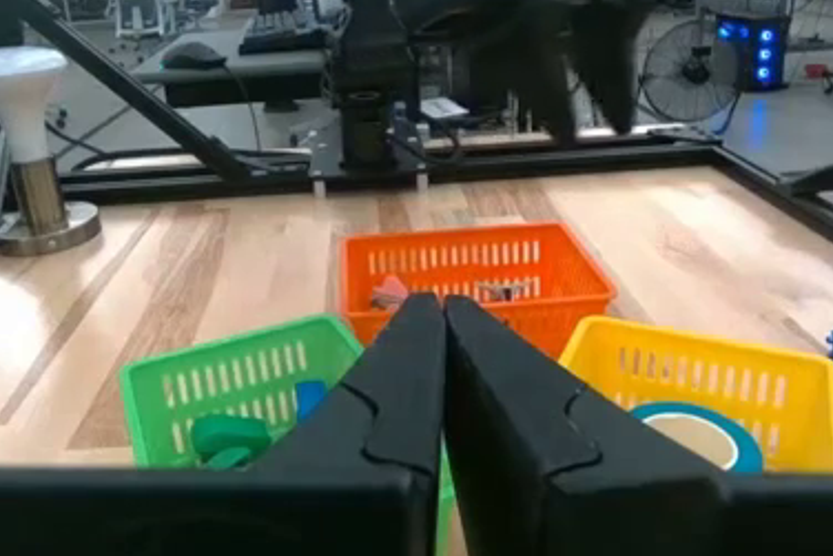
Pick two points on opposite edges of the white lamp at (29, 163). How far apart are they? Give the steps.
True size ≈ 17.8 cm
Opposite edges: (6, 50), (47, 250)
Apparent size = sqrt((47 - 6)^2 + (250 - 50)^2) = 204 px
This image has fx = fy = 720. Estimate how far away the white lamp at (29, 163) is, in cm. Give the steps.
Distance from the camera = focal length * true size / apparent size = 720 * 17.8 / 204 = 62.8 cm
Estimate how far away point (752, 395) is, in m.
0.33
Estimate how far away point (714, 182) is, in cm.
71.0
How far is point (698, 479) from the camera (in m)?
0.04
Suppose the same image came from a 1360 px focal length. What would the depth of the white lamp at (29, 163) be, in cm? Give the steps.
Distance from the camera = focal length * true size / apparent size = 1360 * 17.8 / 204 = 118.7 cm
